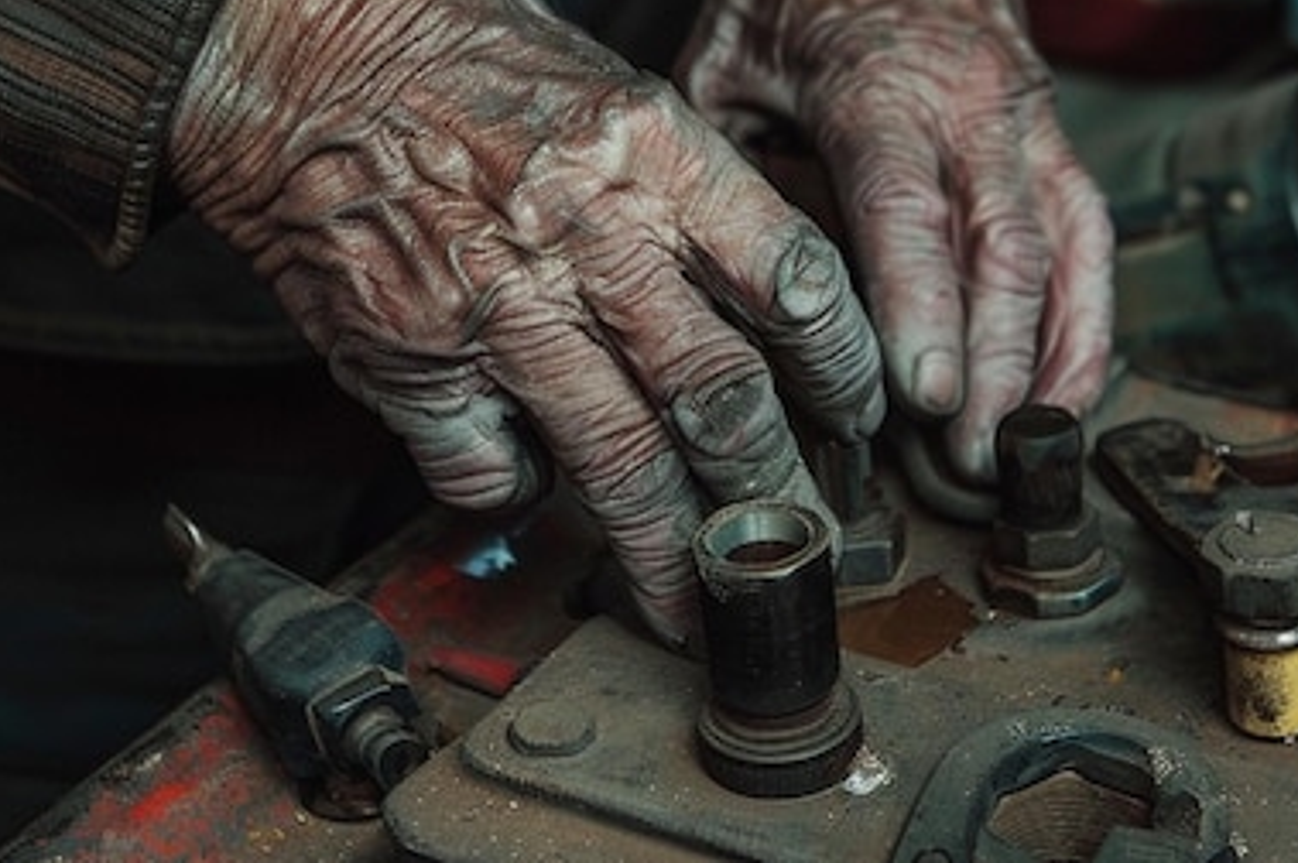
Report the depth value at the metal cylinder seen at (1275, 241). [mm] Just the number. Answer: 1179
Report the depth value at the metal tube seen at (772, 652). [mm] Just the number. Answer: 894
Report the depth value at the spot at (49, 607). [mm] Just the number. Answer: 1270
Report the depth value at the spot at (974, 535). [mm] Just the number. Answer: 1014
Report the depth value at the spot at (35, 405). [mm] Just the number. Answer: 1241
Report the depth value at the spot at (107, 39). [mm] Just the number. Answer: 979
